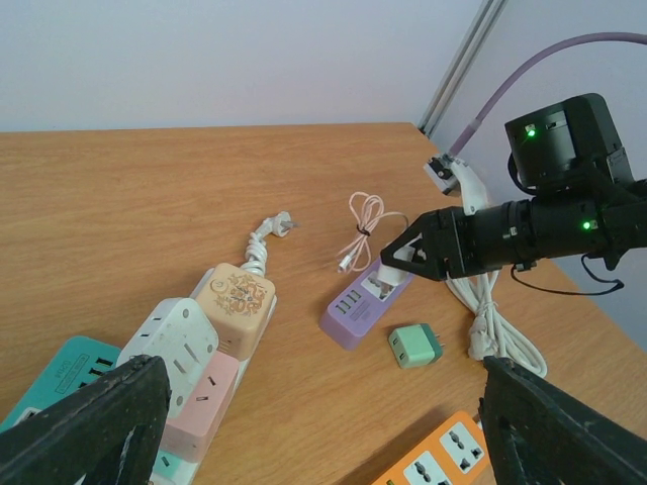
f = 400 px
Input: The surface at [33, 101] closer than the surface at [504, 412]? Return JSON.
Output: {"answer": false}
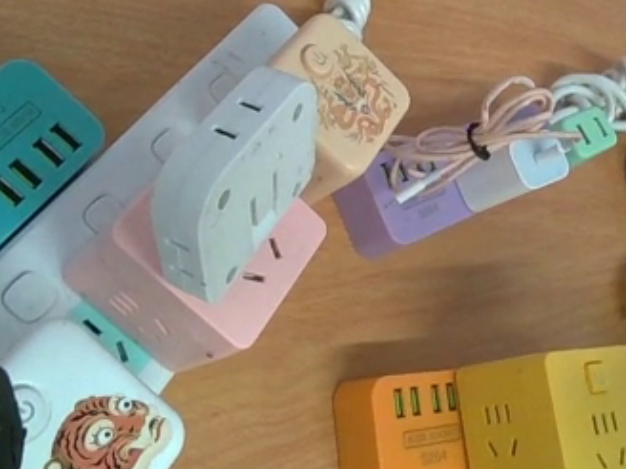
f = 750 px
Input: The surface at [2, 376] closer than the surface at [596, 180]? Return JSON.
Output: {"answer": true}
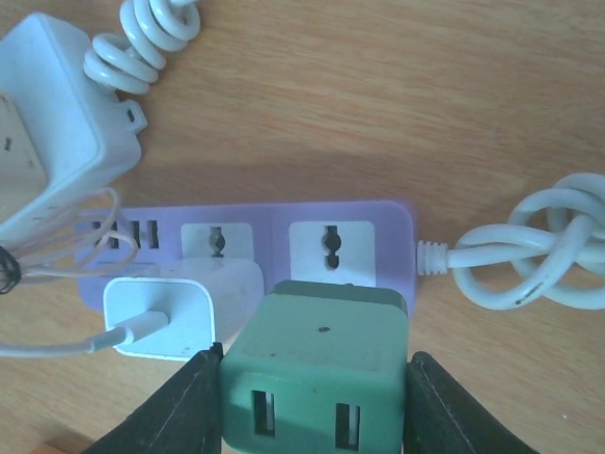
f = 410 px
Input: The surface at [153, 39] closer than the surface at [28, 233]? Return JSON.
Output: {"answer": true}
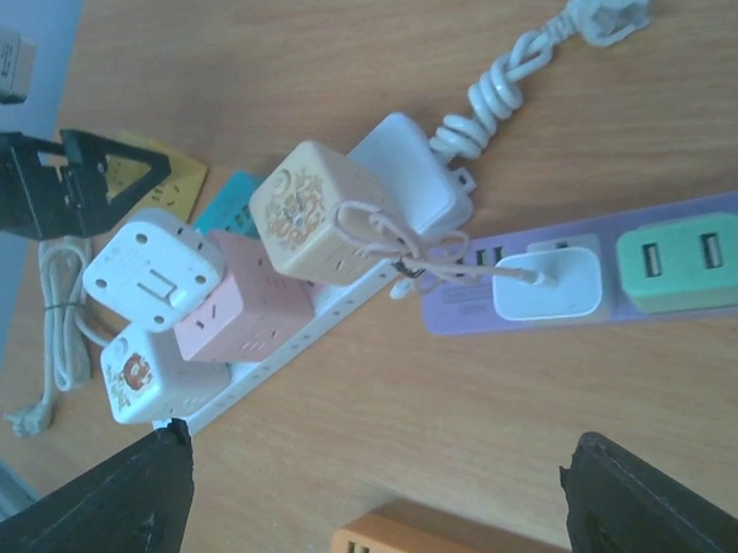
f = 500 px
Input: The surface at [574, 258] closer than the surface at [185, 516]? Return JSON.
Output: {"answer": false}
